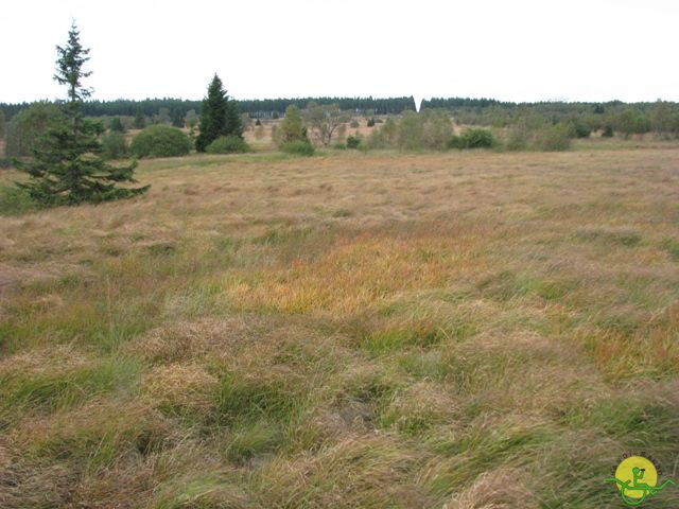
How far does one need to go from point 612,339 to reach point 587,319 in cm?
52

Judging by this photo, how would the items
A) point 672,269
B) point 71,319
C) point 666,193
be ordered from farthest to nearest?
point 666,193, point 672,269, point 71,319

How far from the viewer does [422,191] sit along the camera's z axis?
17.9m

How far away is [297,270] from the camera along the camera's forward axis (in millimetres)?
6488

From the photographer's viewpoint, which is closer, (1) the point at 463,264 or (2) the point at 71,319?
(2) the point at 71,319

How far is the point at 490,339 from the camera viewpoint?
4.12 metres

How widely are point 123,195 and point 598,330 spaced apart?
1690 cm

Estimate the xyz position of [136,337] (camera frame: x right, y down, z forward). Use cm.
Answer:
(-178, 73, 429)

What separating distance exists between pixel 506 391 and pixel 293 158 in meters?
43.3

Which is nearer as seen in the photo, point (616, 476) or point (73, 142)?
point (616, 476)

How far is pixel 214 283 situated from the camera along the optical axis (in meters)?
6.00

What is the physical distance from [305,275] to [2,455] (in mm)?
4021

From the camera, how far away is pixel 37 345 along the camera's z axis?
13.5 feet

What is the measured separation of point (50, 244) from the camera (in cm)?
881

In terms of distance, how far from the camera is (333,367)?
12.4 feet

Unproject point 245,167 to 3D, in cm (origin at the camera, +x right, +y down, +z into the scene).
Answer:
(-688, -641, 3584)

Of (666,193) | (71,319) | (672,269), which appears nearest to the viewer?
(71,319)

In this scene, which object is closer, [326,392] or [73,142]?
[326,392]

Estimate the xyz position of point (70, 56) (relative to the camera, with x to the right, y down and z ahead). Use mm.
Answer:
(-8836, -6501, 16078)

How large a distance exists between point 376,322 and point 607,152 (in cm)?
4587

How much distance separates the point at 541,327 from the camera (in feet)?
14.8

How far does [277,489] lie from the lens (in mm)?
2488

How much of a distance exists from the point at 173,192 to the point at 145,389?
17519 mm
